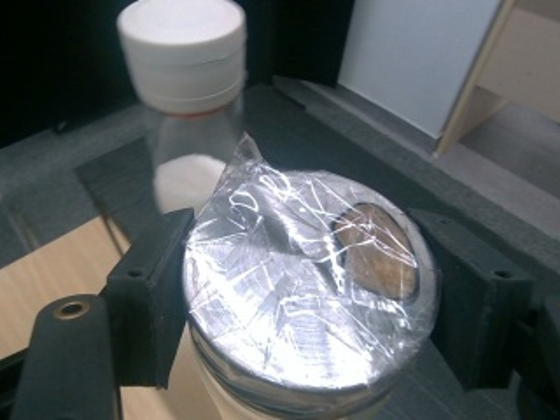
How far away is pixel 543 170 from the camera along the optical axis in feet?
5.52

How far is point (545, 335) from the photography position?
0.07 metres

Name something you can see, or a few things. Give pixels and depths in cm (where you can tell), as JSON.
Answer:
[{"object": "white-lidded jar", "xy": [188, 79]}, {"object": "foil-capped jar", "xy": [307, 289], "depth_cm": 8.4}]

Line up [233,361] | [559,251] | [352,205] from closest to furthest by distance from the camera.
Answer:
[233,361] → [352,205] → [559,251]

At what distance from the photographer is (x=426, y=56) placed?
1.52 m

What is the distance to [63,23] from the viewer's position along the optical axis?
1294mm

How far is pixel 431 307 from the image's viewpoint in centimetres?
8.2

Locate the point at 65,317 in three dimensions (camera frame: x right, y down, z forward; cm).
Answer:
(-3.7, 1.9, 6.5)

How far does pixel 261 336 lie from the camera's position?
7.7 centimetres

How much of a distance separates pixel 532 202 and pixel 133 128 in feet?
5.58

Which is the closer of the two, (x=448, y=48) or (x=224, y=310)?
(x=224, y=310)

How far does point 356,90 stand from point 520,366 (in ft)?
6.29

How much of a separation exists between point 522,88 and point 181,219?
62.20 inches

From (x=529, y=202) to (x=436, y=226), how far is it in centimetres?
174.6

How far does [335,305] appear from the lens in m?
0.08

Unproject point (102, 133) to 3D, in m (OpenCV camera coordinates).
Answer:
(-0.780, -0.334, 1.642)

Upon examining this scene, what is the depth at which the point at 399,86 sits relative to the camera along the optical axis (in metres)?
1.68

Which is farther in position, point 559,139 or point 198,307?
point 559,139
